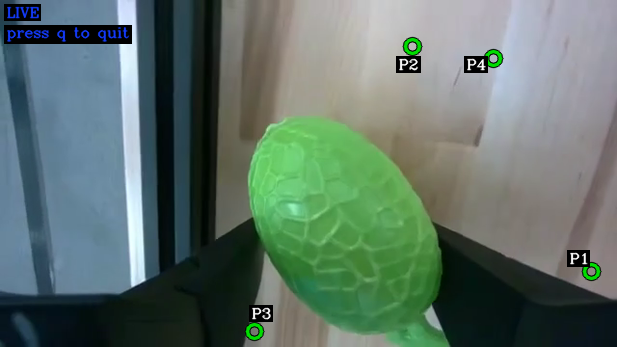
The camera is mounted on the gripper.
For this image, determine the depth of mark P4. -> 10.3 cm.
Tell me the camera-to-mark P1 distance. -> 11.3 cm.
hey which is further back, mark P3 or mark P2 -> Mark P3.
